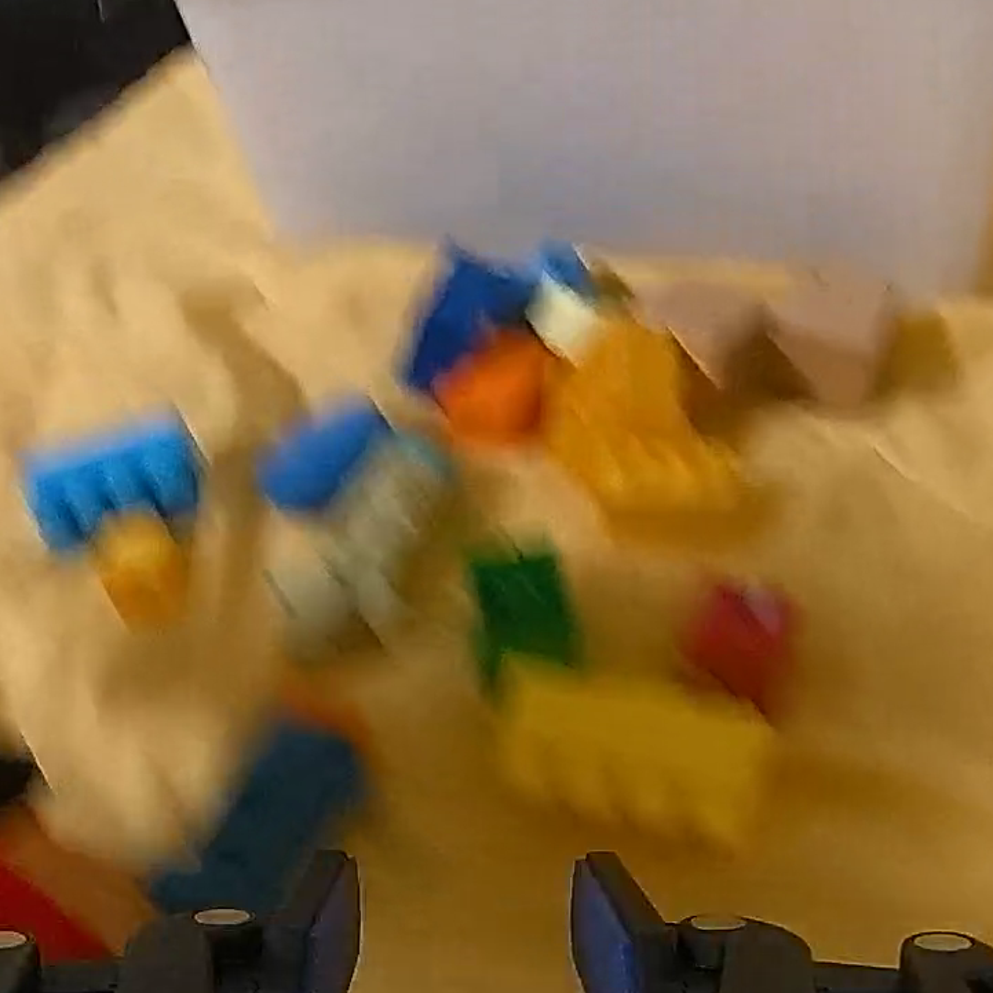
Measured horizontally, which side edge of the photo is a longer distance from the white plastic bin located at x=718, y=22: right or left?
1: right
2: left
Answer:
2
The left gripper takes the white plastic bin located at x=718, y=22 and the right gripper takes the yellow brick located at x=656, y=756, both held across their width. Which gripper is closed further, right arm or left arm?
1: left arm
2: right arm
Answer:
2
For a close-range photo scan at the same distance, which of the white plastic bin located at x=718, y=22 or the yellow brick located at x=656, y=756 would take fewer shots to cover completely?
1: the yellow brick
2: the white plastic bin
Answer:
1
